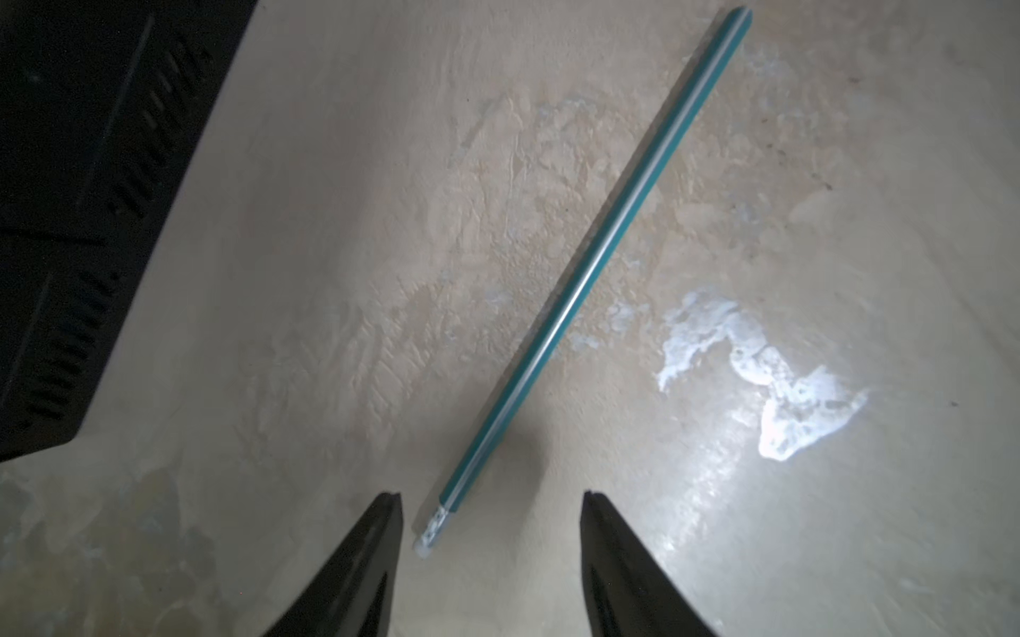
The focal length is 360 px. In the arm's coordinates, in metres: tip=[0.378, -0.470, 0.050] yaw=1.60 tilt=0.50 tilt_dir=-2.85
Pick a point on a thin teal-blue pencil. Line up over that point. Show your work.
Thin teal-blue pencil: pixel (586, 287)
Spot straight below the gripper: (506, 481)
Offset right in the picture ≈ 0.026 m
Offset up in the picture ≈ 0.057 m
Picture right, in the arm's axes = (cos(yaw), sin(yaw)) = (cos(1.60), sin(1.60)) = (-0.029, 1.000)
Picture up, in the arm's axes = (-sin(yaw), cos(yaw)) = (-1.000, -0.029)
Move = offset right × picture right + offset up × picture up = 0.026 × (-0.029, 1.000) + 0.057 × (-1.000, -0.029) = (-0.058, 0.024) m
New position = tip + move = (0.378, -0.470) + (-0.058, 0.024) = (0.320, -0.446) m
Length of the move = √((-0.058)² + 0.024²) = 0.063 m
Already lined up (within 0.02 m)? 0.063 ≥ 0.02, so no
